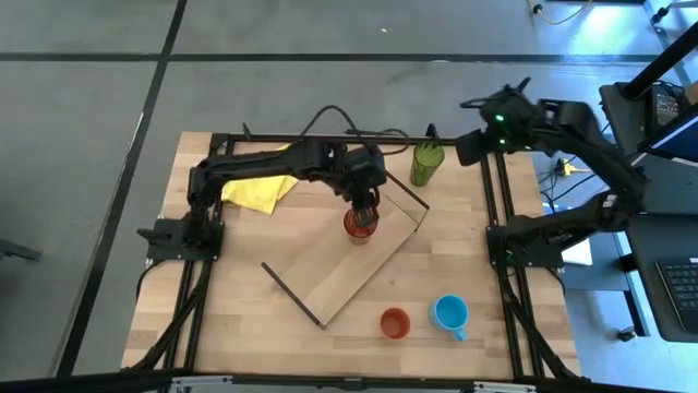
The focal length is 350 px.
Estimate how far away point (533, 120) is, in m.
0.588
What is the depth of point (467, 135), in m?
0.707
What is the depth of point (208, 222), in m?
0.923
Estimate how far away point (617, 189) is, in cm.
62.4
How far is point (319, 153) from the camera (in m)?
0.645
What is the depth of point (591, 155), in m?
0.590
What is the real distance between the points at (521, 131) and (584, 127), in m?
0.100
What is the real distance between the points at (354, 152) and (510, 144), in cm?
29.9
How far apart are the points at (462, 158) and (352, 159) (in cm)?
23.3
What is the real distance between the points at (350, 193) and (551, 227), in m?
0.487
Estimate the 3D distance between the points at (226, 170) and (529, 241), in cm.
75.9
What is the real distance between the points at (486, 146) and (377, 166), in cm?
25.2
